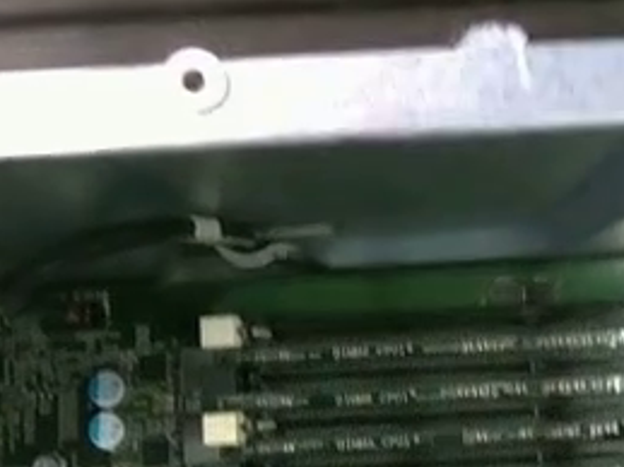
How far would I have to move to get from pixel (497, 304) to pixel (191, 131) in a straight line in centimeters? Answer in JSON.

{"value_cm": 15.7}

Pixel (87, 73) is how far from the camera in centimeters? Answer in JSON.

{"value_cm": 7.2}

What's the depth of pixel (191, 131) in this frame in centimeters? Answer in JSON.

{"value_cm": 7.2}

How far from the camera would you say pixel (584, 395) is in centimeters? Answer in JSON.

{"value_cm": 21.6}

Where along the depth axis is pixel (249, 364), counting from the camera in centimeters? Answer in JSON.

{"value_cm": 20.8}

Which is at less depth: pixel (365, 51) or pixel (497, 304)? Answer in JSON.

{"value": "pixel (365, 51)"}

